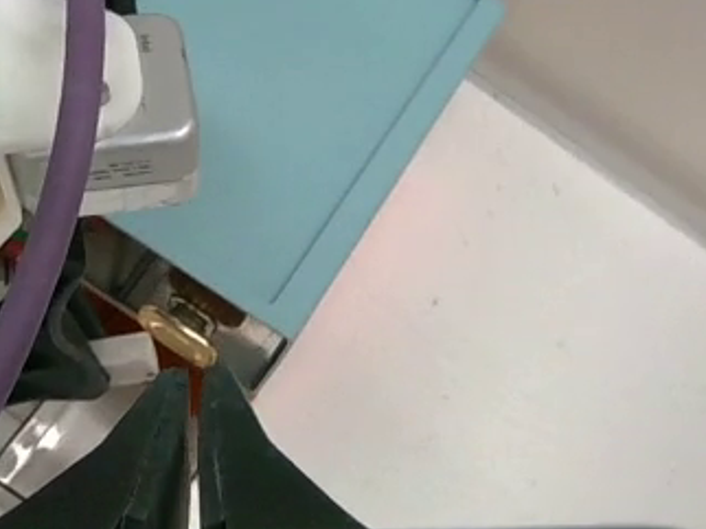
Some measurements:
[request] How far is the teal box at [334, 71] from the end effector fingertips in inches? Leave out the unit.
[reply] 11.3
